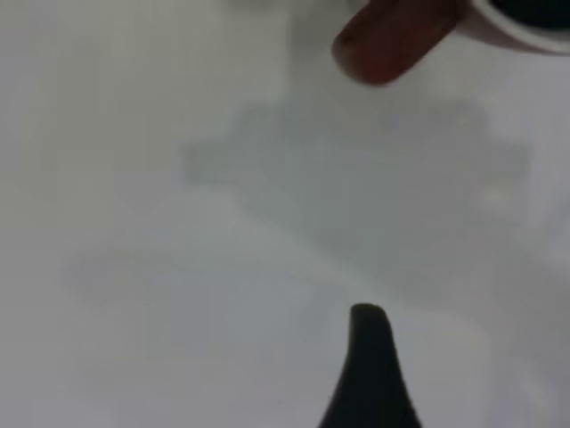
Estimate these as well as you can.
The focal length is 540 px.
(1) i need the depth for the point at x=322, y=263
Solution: around 30.6 centimetres
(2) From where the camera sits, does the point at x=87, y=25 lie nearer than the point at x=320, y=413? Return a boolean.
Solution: true
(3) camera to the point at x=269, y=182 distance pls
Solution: around 28.6 centimetres
